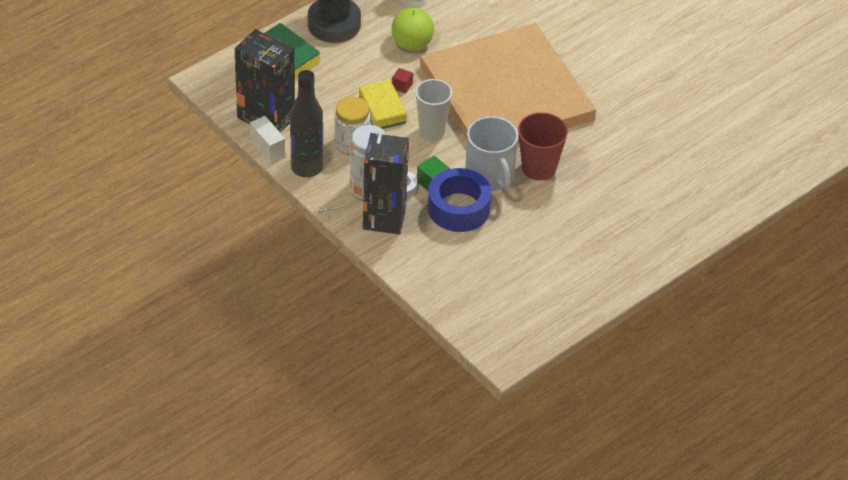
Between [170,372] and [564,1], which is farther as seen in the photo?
[170,372]

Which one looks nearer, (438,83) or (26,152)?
(438,83)

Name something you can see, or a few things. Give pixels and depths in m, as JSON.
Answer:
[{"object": "mug", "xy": [492, 150], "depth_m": 4.288}]

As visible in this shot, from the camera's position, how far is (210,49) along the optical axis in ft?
18.234

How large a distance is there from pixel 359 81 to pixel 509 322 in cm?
65.1

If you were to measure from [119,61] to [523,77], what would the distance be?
145.2cm

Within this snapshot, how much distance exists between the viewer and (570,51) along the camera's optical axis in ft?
14.744

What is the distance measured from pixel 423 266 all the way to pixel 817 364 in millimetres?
1224

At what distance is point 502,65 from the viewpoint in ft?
14.501

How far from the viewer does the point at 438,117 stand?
4265 mm

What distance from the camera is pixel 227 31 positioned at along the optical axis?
5.602 m

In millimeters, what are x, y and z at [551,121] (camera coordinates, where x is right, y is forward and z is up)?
(234, 4243, 217)

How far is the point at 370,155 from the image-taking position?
4.034m

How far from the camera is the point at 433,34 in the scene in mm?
4464

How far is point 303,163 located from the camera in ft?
13.846

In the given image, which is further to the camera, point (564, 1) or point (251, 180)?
point (251, 180)

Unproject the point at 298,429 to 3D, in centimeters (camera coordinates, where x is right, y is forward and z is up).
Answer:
(-26.1, 480.8, -39.4)

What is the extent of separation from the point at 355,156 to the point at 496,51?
458 mm
